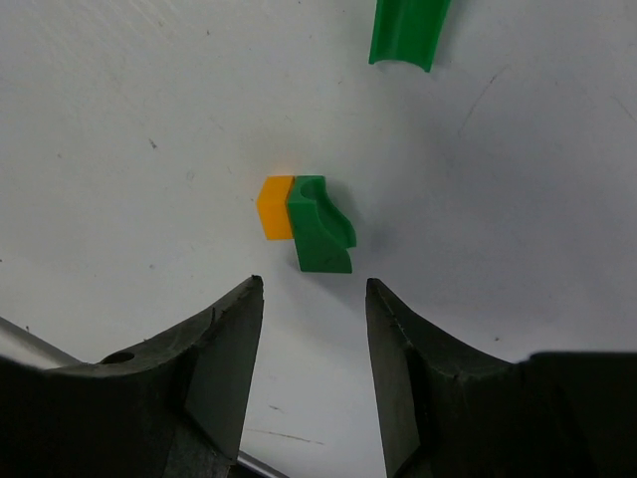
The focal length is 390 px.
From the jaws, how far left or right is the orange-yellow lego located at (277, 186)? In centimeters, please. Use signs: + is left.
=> 1.1
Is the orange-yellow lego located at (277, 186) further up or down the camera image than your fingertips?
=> up
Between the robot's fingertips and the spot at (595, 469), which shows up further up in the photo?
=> the robot's fingertips
